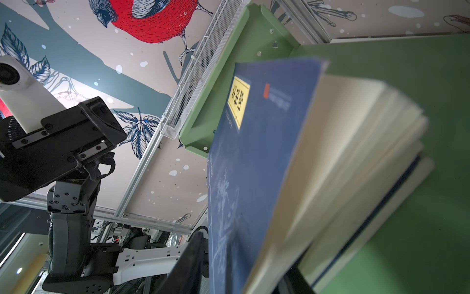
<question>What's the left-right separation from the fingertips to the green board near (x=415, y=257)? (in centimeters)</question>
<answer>Roughly 8.8 cm right for the green board near (x=415, y=257).</answer>
